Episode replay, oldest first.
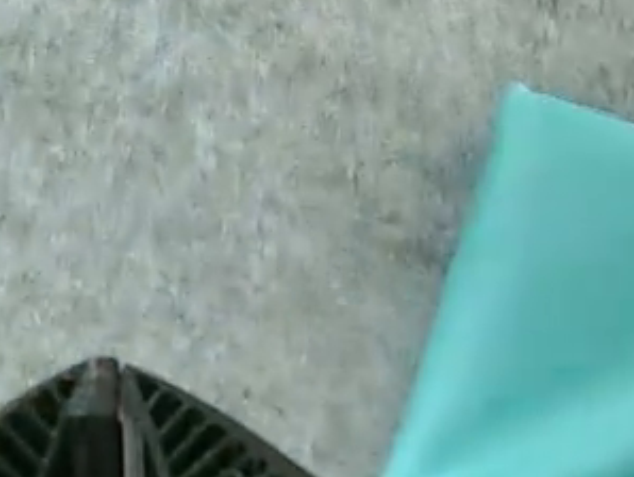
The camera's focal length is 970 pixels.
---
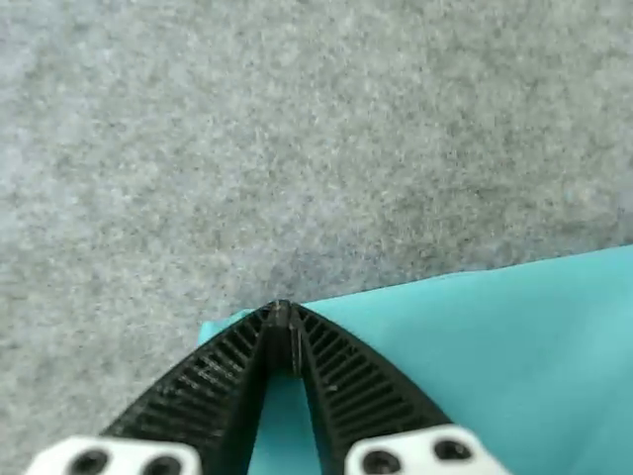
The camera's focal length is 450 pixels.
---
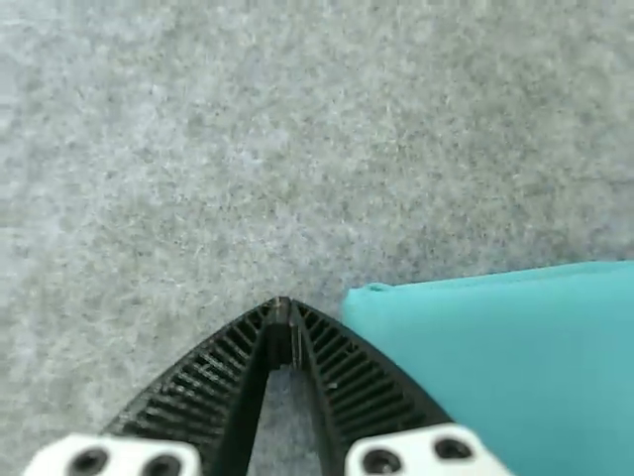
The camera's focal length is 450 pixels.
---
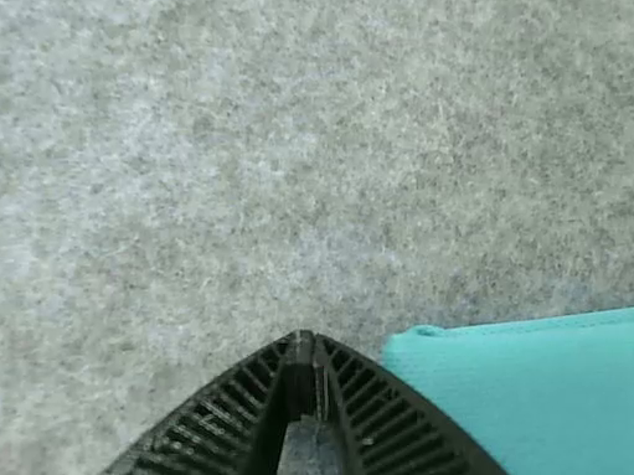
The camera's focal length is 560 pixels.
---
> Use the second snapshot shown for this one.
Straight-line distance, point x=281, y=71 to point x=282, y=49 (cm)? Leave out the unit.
0.7
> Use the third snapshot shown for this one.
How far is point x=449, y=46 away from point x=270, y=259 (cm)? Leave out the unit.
8.7
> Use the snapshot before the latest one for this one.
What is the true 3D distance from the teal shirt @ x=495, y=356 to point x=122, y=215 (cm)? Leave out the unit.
10.6
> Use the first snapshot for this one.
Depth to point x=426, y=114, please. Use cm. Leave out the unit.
22.9
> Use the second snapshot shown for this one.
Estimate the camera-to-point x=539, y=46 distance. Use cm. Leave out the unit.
14.8
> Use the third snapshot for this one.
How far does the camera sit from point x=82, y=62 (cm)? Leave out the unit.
13.5
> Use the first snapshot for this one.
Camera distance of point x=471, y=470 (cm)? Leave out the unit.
22.2
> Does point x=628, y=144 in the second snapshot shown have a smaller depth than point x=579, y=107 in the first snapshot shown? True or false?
True
